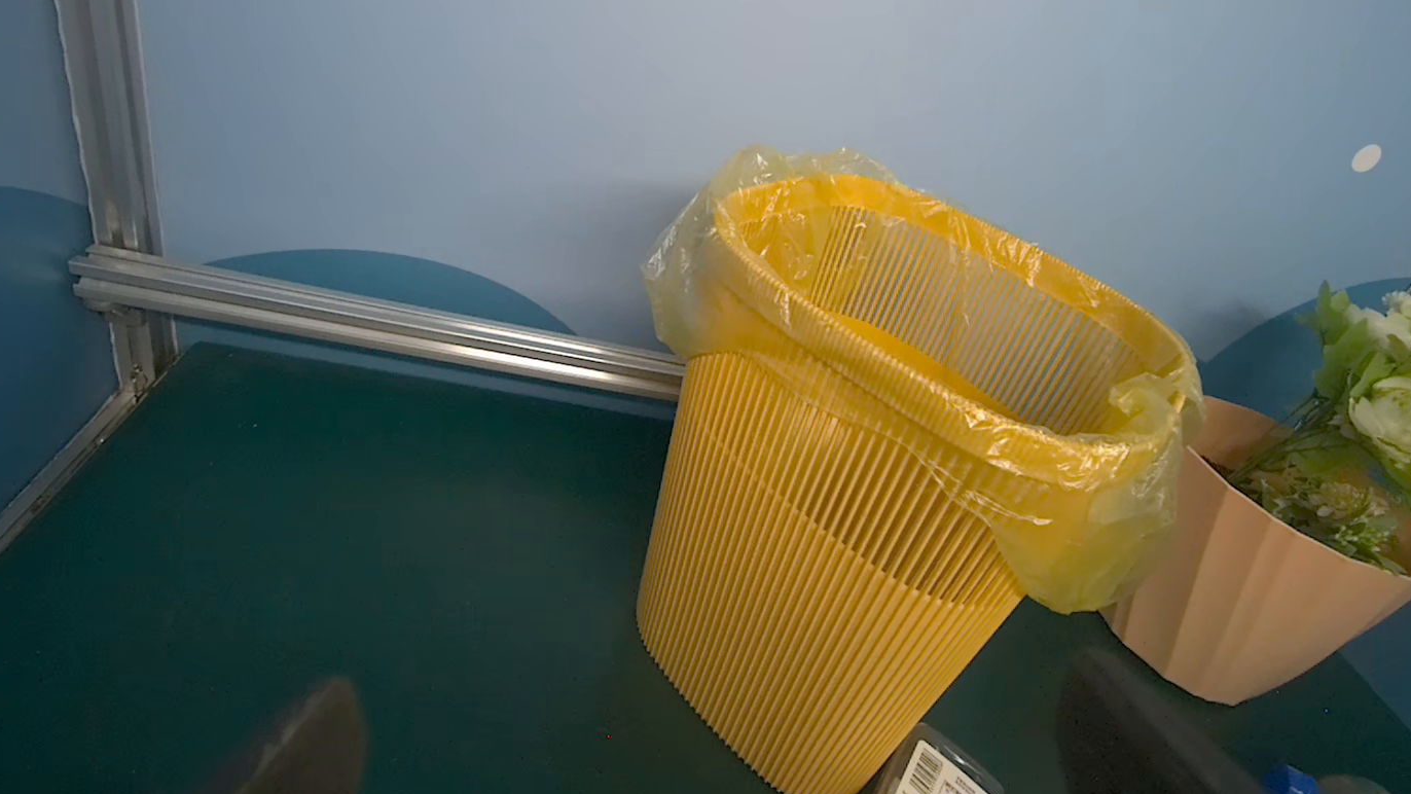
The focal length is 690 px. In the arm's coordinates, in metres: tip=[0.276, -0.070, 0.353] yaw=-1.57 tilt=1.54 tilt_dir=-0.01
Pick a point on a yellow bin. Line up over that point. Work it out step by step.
Yellow bin: at (878, 497)
Going straight down, the gripper lands: below the picture
Gap right in the picture ≈ 0.124 m
Gap up in the picture ≈ 0.185 m
Picture right, in the arm's axes = (cos(yaw), sin(yaw)) = (cos(-1.57), sin(-1.57)) = (0.001, -1.000)
Picture up, in the arm's axes = (-sin(yaw), cos(yaw)) = (1.000, 0.001)
Move = gap right · picture right + gap up · picture up = 0.124 · (0.001, -1.000) + 0.185 · (1.000, 0.001) = (0.185, -0.124) m
Target = tip + move = (0.276, -0.070) + (0.185, -0.124) = (0.461, -0.194) m
Distance to move = √(0.185² + (-0.124)²) = 0.223 m
Lined up before the move (within 0.02 m)? 0.223 ≥ 0.02, so no
